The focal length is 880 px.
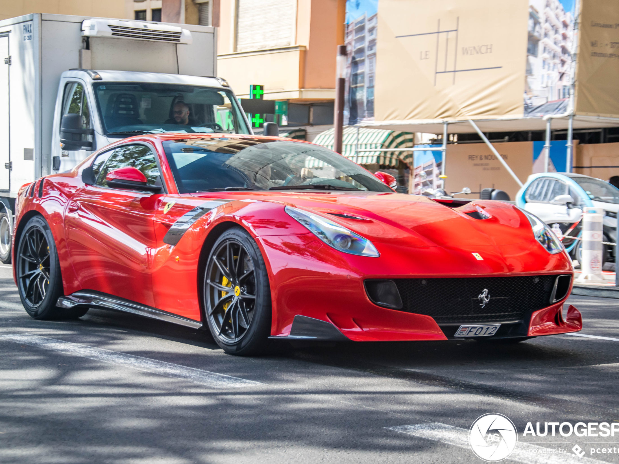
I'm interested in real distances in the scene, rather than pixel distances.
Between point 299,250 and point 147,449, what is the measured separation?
1.70 meters

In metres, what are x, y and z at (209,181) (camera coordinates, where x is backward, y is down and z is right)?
(-5.84, -0.33, -0.66)

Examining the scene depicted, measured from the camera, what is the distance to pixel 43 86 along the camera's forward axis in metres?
11.5

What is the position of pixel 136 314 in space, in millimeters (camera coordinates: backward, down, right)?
(-5789, 542, -1141)

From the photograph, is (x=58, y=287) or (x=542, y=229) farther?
(x=58, y=287)

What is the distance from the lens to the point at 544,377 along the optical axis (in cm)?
470

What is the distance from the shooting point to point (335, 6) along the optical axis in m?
26.7

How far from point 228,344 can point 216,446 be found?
177cm

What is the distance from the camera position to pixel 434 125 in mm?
22542

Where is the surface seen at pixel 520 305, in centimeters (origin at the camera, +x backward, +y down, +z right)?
(-503, 42, 119)

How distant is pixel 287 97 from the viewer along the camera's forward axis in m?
27.2

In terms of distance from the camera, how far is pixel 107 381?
4.44m

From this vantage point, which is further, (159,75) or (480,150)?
(480,150)

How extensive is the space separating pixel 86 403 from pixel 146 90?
25.3ft

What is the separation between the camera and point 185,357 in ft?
16.7

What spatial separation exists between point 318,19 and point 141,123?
1680 cm

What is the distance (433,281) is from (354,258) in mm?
459

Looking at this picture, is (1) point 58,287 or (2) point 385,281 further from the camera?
(1) point 58,287

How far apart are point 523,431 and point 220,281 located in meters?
2.21

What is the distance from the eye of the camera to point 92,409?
389 centimetres

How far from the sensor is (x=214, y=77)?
12.3 meters

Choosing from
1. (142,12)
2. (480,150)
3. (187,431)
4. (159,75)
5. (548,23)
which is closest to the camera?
(187,431)

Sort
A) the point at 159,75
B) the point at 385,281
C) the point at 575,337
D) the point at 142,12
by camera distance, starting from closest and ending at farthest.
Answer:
1. the point at 385,281
2. the point at 575,337
3. the point at 159,75
4. the point at 142,12
